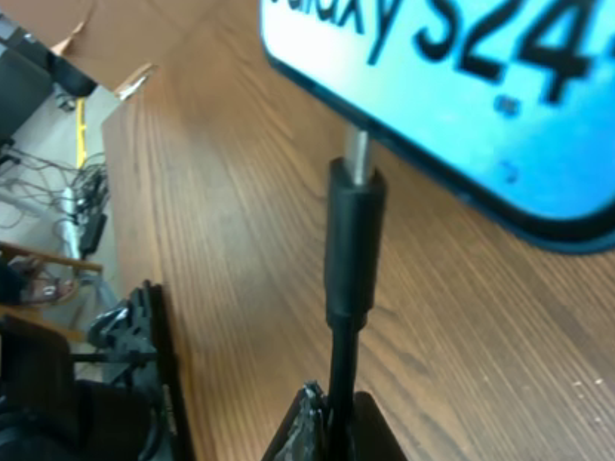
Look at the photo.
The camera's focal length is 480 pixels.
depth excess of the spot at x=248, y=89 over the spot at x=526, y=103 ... 55.5 cm.
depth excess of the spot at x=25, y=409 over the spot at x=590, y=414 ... 5.7 cm.
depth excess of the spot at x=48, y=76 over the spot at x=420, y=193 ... 314.9 cm.
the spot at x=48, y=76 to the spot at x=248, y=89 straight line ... 352.2 cm.
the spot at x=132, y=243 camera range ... 60.1 cm.
